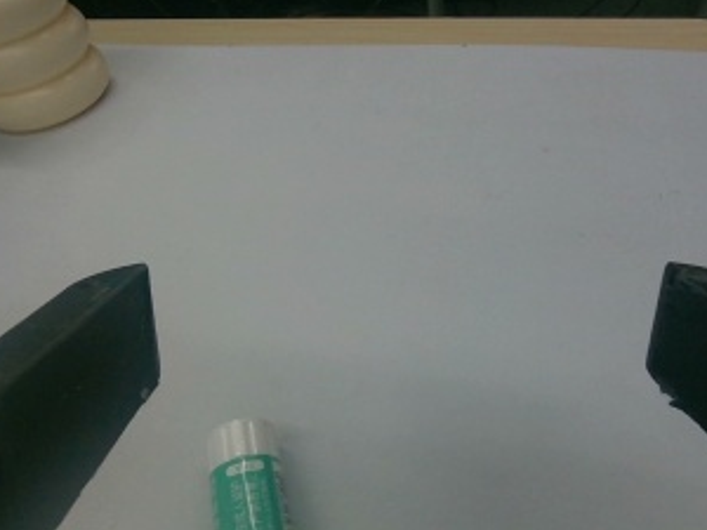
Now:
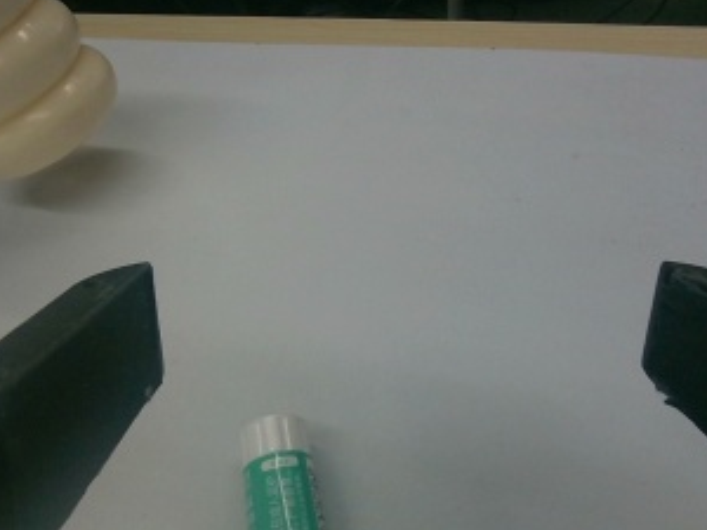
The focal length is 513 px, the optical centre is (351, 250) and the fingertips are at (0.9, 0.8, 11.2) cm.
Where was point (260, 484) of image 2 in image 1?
[225, 489]
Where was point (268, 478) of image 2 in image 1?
[234, 483]
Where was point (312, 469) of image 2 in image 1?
[279, 473]
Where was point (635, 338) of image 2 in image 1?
[627, 336]
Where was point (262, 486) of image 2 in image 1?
[228, 491]
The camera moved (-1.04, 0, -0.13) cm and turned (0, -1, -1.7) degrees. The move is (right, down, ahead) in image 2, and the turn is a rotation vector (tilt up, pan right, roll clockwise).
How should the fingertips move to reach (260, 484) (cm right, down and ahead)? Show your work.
In image 1: (225, 489)
Lens distortion: small
With the camera's turn undone = (225, 489) rotated by (0, 1, 1.7) degrees = (227, 484)
Parallax in x = 227 − 260 = -33 px
Pixels from centre = 227 − 351 = -124 px
Depth = (focal length × move right − pixels from centre × move ahead) / parallax = (513 × (-1.04) − (-124) × (-0.13)) / (-33) = (-533.52 − 16.12) / (-33) = -549.64 / (-33) = 16.7 cm
Right of the camera = (x − centre x) × depth / focal length = (260 − 351) × 16.7 / 513 = -3.0 cm
Down from the camera = (y − centre y) × depth / focal length = (484 − 250) × 16.7 / 513 = 7.6 cm
From the fingertips = (right, down, depth) − fingertips = (-3.0, 7.6, 16.7) − (0.9, 0.8, 11.2) = (-3.9, 6.8, 5.5) cm
Between the fingers? no
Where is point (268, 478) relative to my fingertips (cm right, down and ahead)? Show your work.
In image 1: (234, 483)
Lens distortion: small
With the camera's turn undone = (234, 483) rotated by (0, 1, 1.7) degrees = (237, 479)
Parallax in x = 237 − 268 = -31 px
Pixels from centre = 237 − 351 = -114 px
Depth = (focal length × move right − pixels from centre × move ahead) / parallax = (513 × (-1.04) − (-114) × (-0.13)) / (-31) = (-533.52 − 14.82) / (-31) = -548.34 / (-31) = 17.7 cm
Right of the camera = (x − centre x) × depth / focal length = (268 − 351) × 17.7 / 513 = -2.9 cm
Down from the camera = (y − centre y) × depth / focal length = (478 − 250) × 17.7 / 513 = 7.9 cm
From the fingertips = (right, down, depth) − fingertips = (-2.9, 7.9, 17.7) − (0.9, 0.8, 11.2) = (-3.8, 7.1, 6.5) cm
Between the fingers? no
